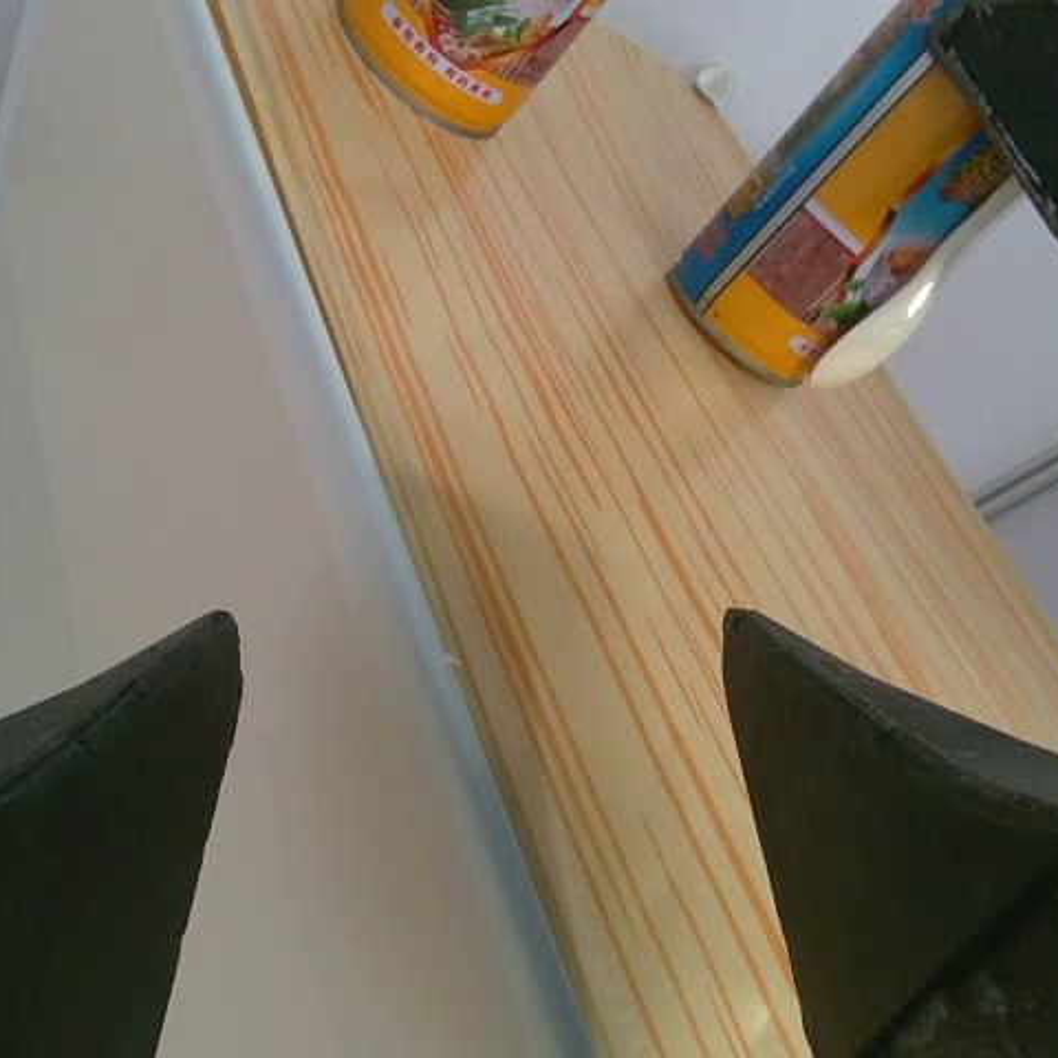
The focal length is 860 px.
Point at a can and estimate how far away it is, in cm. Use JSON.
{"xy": [889, 164], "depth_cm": 24.3}
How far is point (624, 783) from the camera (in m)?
0.15
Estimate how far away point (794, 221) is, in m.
0.26
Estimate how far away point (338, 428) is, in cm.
15.6
